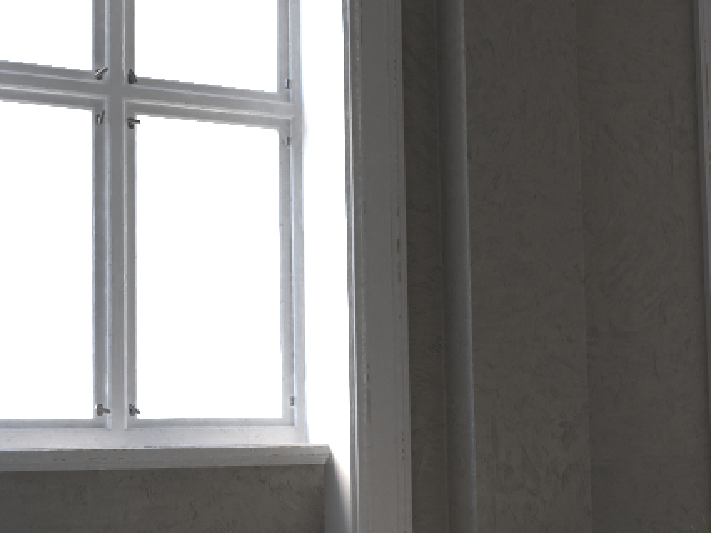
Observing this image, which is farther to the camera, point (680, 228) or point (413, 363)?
point (680, 228)

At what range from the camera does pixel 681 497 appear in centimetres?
549

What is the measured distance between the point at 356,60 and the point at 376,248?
0.64 metres

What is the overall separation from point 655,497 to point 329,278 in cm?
149

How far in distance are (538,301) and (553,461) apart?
0.56 m

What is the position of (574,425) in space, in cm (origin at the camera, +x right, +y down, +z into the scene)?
(76, 55, 510)

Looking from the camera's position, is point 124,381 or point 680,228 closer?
point 124,381

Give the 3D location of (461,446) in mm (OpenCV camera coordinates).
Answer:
(360, 612, 4997)

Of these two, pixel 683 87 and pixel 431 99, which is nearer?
pixel 431 99

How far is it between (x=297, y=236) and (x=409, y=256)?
46 cm

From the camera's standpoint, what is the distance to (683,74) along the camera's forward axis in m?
5.77

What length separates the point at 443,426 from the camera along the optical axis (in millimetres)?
5098

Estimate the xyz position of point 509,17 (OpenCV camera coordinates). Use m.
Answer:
(0.54, -0.87, 5.20)

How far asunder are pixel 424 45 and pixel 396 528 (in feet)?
5.55

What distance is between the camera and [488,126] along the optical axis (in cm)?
511

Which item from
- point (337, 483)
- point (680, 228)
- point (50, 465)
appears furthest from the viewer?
point (680, 228)

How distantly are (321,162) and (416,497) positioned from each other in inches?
47.8

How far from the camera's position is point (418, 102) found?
5.23 meters

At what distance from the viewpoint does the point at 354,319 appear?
4.99 metres

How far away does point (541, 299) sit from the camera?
511 cm

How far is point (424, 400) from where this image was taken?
16.7 feet

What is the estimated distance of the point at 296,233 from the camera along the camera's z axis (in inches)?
211

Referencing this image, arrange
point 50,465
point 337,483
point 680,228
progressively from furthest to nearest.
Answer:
point 680,228, point 337,483, point 50,465
